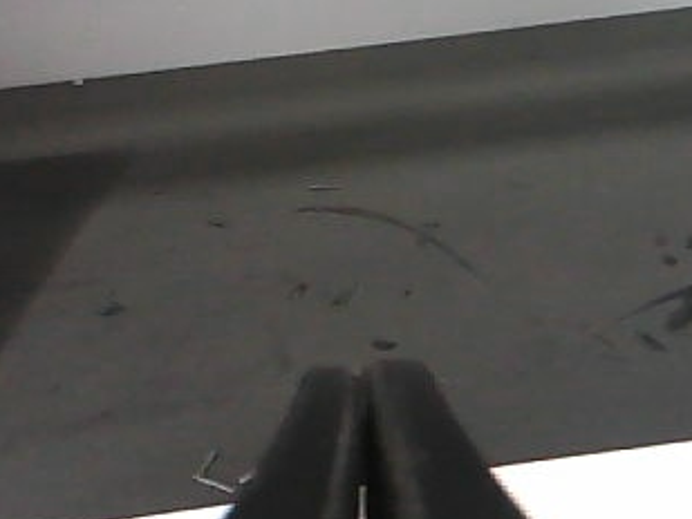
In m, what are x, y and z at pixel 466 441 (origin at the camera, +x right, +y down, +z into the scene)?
(0.010, 0.016, 0.097)

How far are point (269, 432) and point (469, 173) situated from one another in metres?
0.305

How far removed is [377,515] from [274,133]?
2.499 feet

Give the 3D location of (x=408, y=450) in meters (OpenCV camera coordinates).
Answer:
(0.005, 0.016, 0.096)

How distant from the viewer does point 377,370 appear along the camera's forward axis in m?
0.117

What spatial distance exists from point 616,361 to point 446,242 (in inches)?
6.16

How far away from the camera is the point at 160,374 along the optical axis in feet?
1.738

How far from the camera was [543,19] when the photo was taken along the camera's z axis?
3.525 ft

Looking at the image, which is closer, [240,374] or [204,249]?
[240,374]

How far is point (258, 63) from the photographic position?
1050mm

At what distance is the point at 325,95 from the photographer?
3.055 ft

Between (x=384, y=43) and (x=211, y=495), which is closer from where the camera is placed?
(x=211, y=495)

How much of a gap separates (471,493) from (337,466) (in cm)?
1.2

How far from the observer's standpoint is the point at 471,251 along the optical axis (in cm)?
61.7

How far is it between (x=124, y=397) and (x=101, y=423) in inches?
0.83

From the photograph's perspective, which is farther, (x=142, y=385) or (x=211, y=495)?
(x=142, y=385)

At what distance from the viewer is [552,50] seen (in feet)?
3.235

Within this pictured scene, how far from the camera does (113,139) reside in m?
0.876

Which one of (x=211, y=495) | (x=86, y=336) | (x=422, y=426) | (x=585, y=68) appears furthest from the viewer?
(x=585, y=68)

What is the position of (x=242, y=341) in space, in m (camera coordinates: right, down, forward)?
(-0.051, 0.040, 0.552)

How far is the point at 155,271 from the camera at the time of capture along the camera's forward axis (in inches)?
25.00

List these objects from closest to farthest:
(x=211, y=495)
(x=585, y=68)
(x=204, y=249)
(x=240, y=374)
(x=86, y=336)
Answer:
(x=211, y=495) → (x=240, y=374) → (x=86, y=336) → (x=204, y=249) → (x=585, y=68)

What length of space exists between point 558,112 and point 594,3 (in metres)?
0.299
